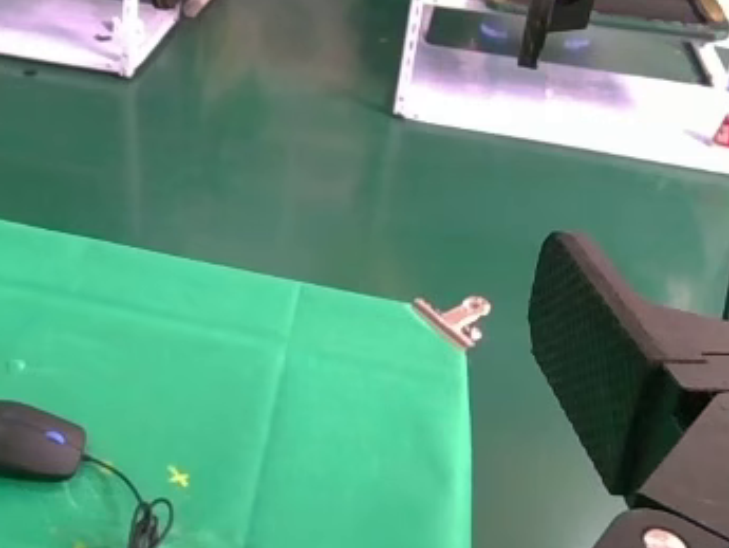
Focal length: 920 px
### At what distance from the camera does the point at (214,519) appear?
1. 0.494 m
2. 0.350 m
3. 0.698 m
3

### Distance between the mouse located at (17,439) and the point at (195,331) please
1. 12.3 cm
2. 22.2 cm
2

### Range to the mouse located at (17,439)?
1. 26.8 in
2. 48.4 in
1

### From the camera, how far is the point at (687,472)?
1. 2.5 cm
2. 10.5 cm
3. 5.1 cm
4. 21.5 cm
2

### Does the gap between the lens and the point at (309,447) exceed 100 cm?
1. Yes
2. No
2

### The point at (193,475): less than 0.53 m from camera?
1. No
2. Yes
1

